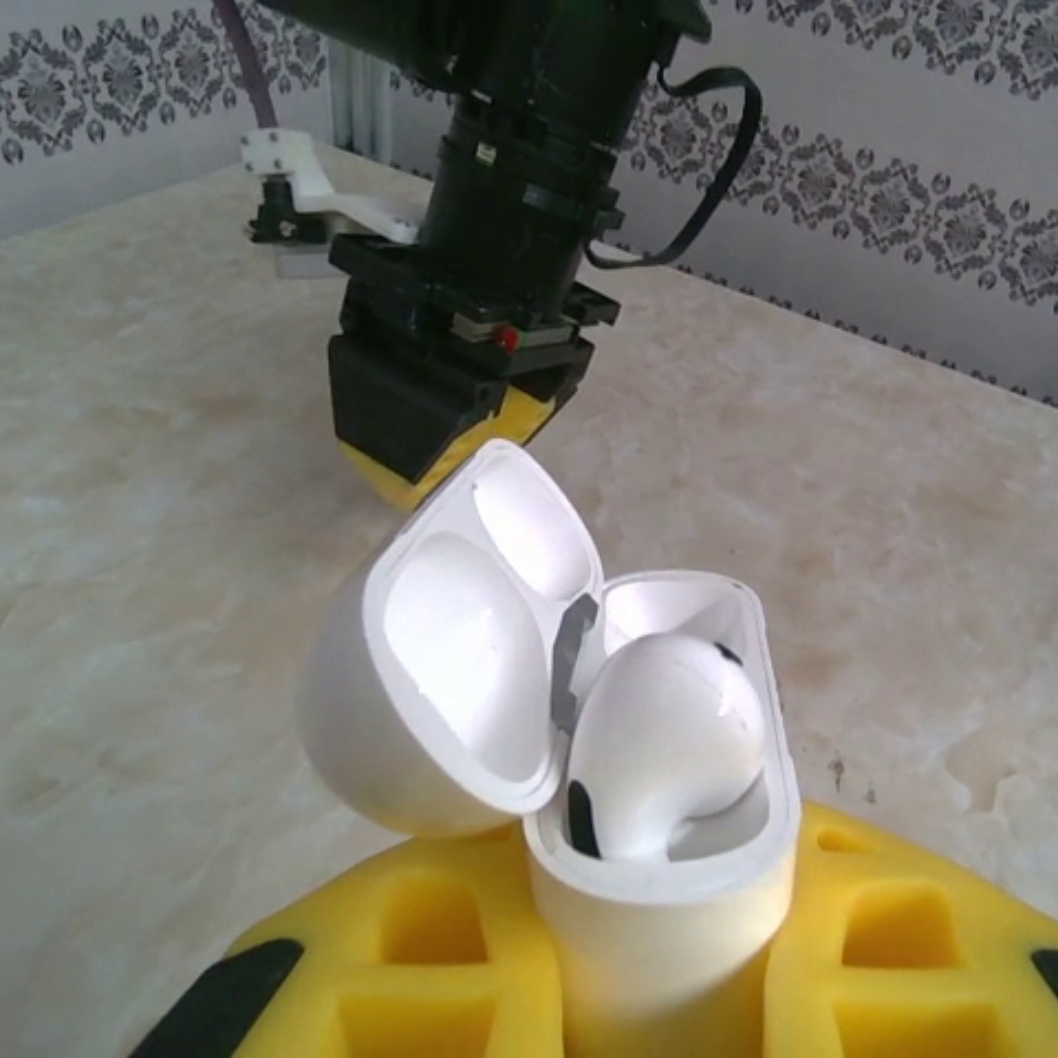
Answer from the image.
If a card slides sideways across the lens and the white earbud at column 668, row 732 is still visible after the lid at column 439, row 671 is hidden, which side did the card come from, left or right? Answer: Left
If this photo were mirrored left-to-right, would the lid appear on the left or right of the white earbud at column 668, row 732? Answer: Right
